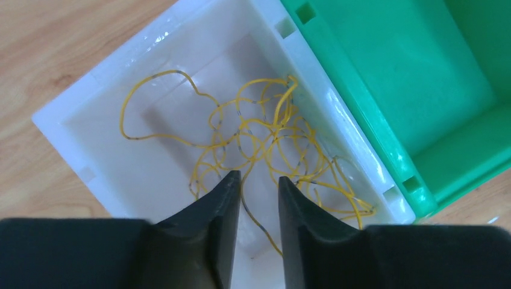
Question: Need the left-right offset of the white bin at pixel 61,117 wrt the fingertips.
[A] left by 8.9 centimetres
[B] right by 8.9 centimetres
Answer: A

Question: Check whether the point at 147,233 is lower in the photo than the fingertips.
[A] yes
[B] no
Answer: A

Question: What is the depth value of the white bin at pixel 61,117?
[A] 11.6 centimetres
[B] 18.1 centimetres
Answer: A

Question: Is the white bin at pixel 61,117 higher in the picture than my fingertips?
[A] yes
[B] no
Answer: A

